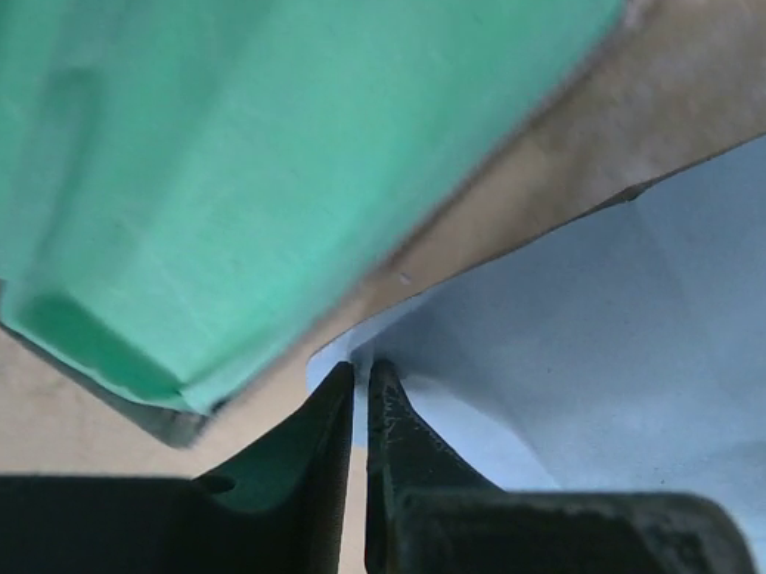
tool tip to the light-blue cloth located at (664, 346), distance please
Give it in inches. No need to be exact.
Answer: 3 inches.
